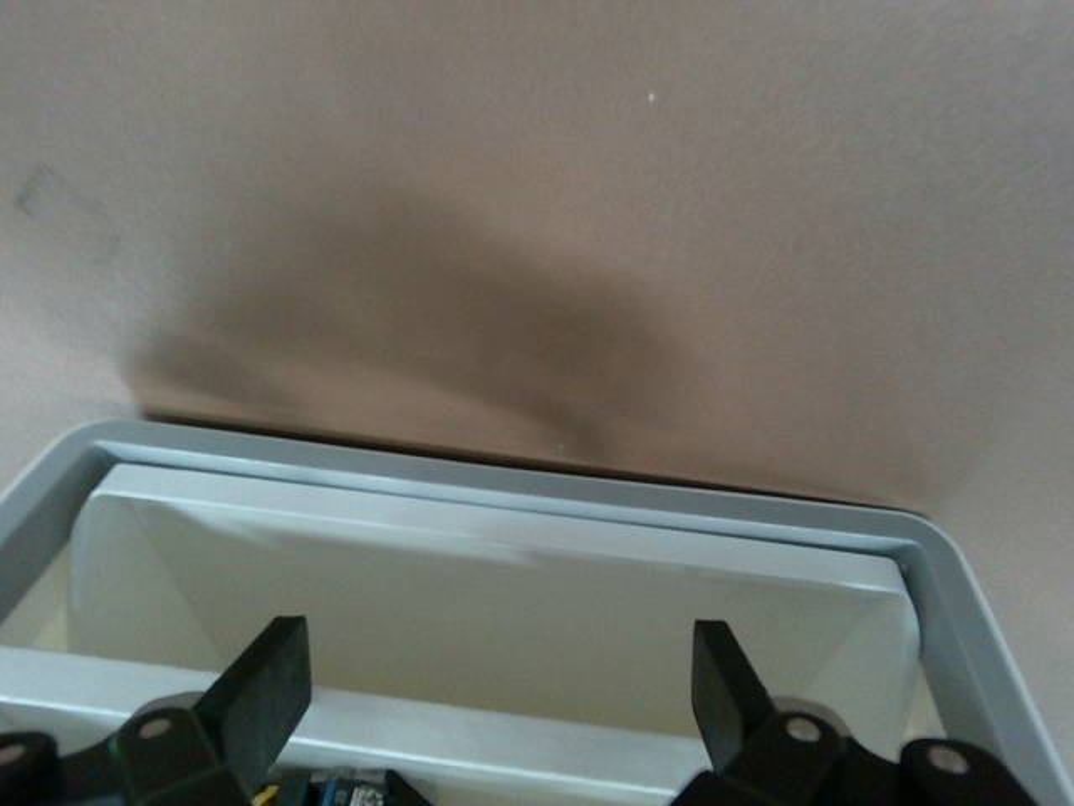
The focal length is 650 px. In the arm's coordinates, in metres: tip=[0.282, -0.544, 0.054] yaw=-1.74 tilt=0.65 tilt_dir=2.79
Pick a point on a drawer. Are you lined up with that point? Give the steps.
Drawer: at (504, 588)
Going straight down, the gripper lands at: (526, 513)
Error right in the picture ≈ -0.007 m
Error up in the picture ≈ -0.030 m
Picture right, in the arm's axes = (cos(yaw), sin(yaw)) = (cos(-1.74), sin(-1.74)) = (-0.168, -0.986)
Picture up, in the arm's axes = (-sin(yaw), cos(yaw)) = (0.986, -0.168)
Move = error right × picture right + error up × picture up = -0.007 × (-0.168, -0.986) + (-0.030) × (0.986, -0.168) = (-0.028, 0.012) m
Target = tip + move = (0.282, -0.544) + (-0.028, 0.012) = (0.254, -0.532) m
Length of the move = √((-0.028)² + 0.012²) = 0.030 m
Lined up (within 0.02 m)? 0.030 ≥ 0.02, so no
